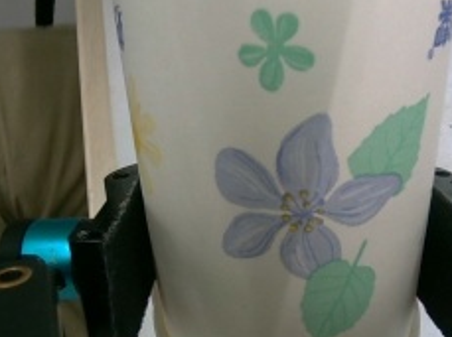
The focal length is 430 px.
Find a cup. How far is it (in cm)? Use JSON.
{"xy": [285, 71], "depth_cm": 6.1}
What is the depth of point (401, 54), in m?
0.064
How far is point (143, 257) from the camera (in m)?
0.093
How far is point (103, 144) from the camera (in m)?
0.220
